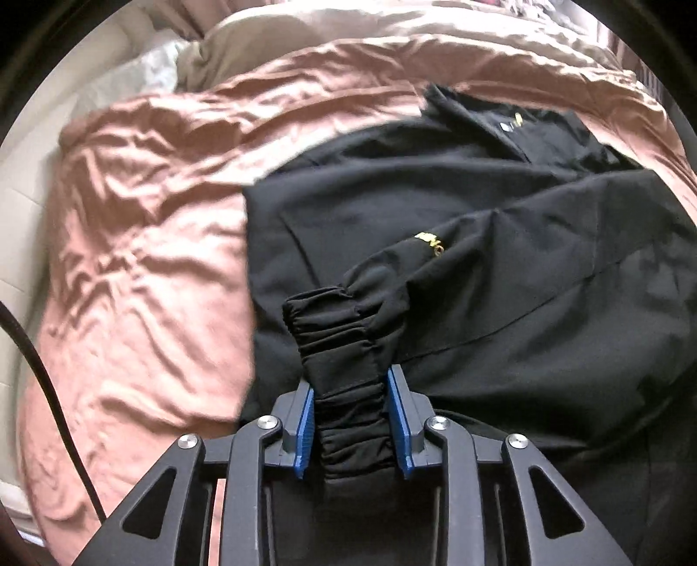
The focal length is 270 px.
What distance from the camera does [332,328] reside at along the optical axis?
12.0cm

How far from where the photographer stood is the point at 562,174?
168 millimetres

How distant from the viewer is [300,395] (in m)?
0.10

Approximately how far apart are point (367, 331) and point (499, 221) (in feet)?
0.39

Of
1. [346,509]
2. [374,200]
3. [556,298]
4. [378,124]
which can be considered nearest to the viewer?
[346,509]

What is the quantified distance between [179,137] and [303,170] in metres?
0.29

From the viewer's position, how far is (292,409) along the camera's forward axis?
0.293 ft

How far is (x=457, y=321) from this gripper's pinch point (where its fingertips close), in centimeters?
6.1

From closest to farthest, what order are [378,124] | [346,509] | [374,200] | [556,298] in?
[346,509] → [556,298] → [374,200] → [378,124]

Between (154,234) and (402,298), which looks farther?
(154,234)

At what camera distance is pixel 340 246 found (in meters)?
0.17

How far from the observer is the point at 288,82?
340mm

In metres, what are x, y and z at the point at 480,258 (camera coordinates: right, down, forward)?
(0.076, -0.025, 0.141)

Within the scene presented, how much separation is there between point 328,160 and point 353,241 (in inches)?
4.14

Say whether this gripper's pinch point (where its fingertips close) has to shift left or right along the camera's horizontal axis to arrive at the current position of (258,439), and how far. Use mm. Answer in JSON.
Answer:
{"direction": "left", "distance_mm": 28}

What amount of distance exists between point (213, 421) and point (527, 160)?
339 mm

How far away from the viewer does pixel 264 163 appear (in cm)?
27.1

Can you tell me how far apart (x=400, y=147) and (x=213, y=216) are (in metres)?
0.20

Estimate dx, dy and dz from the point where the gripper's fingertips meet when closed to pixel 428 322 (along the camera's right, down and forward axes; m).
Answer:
(0.040, -0.024, 0.002)

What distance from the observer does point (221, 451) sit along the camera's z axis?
6.7 cm

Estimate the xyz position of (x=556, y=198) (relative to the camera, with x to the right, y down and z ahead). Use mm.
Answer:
(164, -83, 153)

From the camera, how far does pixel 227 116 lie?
30.4 centimetres

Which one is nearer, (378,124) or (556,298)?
(556,298)

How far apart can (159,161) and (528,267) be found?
0.49 meters

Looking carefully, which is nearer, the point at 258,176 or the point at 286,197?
the point at 286,197

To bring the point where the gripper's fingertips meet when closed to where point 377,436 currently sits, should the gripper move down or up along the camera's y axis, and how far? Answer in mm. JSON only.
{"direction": "down", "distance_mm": 21}

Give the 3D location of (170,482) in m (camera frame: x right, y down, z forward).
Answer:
(-0.052, 0.052, 0.050)
